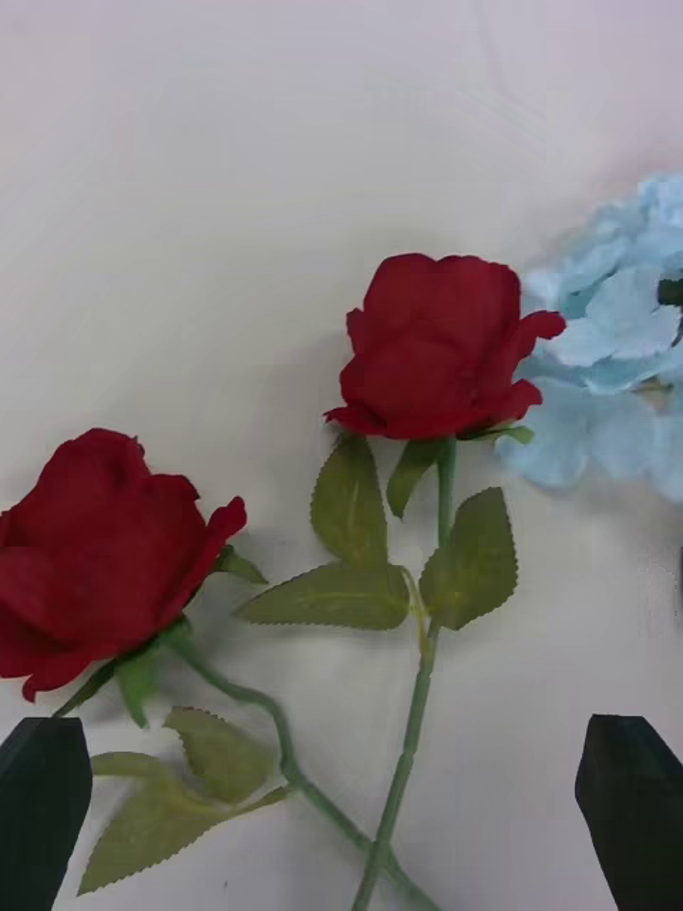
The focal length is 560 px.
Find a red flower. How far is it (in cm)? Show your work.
Pixel: (420, 346)
Edges: (431, 436), (469, 256)
Size in the image = √((469 - 431)² + (436 - 256)²) = 184 px
Real size ≈ 6.1 cm
Depth = focal length × real size / size in the image = 560 × 6.1 / 184 = 18.6 cm
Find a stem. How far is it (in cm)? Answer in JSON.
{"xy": [380, 851], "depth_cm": 22.7}
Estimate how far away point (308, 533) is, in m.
0.235
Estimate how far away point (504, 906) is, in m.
0.239
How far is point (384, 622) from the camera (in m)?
0.224
